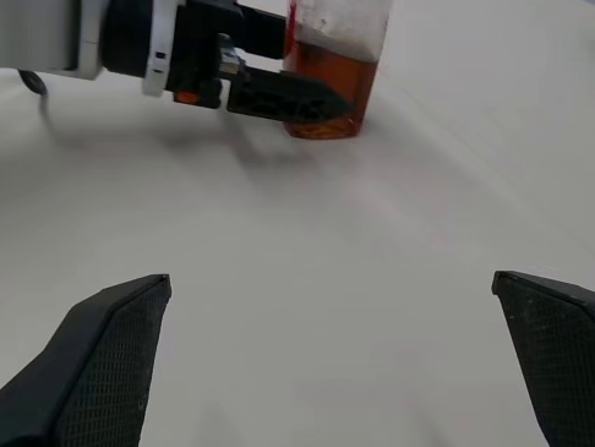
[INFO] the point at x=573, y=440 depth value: 3.0 inches
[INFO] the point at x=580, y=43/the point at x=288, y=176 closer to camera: the point at x=288, y=176
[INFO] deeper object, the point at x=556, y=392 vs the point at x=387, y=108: the point at x=387, y=108
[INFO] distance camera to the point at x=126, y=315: 3.0 inches
